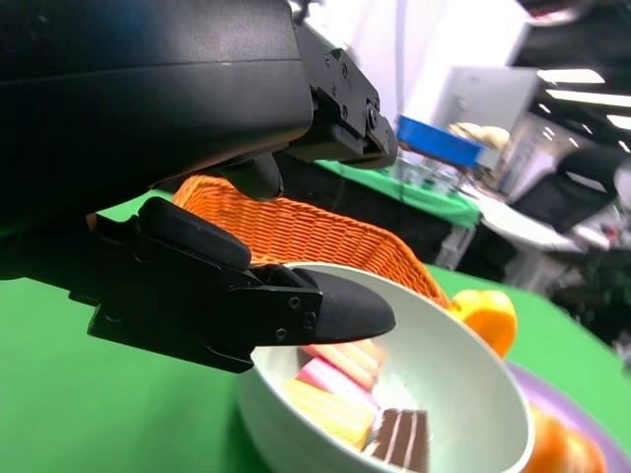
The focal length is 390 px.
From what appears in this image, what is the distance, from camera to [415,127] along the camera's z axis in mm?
1126

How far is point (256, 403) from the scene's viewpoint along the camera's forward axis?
0.673ft

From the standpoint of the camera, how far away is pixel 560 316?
0.737 metres

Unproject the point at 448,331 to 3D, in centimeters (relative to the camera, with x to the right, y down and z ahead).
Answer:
(10.8, 8.0, 33.0)

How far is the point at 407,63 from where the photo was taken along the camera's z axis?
1.970 meters

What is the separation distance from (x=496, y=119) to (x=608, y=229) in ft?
6.116

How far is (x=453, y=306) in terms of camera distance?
388 millimetres

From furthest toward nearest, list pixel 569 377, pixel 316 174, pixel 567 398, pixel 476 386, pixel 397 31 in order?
pixel 397 31 > pixel 316 174 > pixel 569 377 > pixel 567 398 > pixel 476 386

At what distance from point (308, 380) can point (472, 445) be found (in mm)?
122

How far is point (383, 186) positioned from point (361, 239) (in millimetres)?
522

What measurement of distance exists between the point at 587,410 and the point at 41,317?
581mm

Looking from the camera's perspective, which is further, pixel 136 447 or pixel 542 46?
pixel 542 46

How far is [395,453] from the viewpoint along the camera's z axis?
237 millimetres

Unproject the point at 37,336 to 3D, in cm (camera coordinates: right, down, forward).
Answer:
(-20.8, 7.3, 28.0)

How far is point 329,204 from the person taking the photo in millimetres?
1000

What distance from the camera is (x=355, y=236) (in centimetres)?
50.8

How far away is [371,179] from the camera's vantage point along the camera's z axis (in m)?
0.987

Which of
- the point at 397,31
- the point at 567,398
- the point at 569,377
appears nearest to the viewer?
the point at 567,398

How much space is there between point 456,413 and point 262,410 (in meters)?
0.167

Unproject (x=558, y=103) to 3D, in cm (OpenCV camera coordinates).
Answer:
(299.1, -169.0, 483.7)

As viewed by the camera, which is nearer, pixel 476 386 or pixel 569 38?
pixel 476 386

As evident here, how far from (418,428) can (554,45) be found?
18.312 ft

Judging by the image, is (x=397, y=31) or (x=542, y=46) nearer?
(x=397, y=31)
